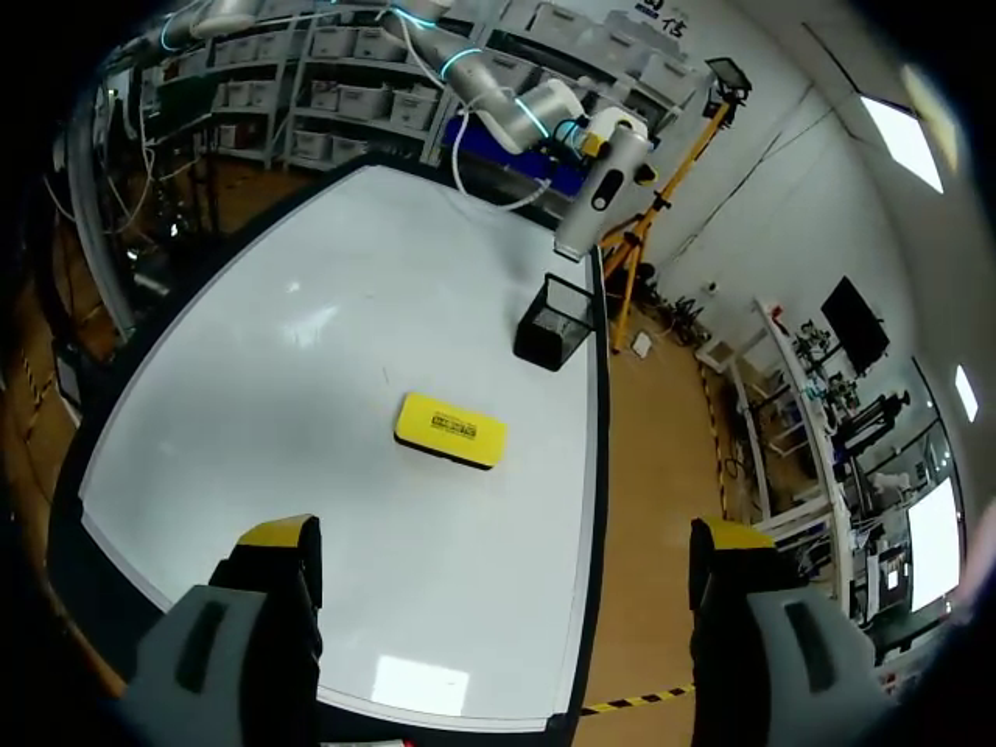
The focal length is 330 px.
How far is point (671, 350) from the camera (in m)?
2.213
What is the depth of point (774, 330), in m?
1.608
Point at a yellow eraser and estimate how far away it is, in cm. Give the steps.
Location: (433, 427)
Edges: (400, 416), (502, 449)
Size in the image = √((502 − 400)² + (449 − 416)²) = 107 px
Physical size ≈ 10.8 cm
Distance = focal length × physical size / size in the image = 330 × 10.8 / 107 = 33.3 cm
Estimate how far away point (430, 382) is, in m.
0.370
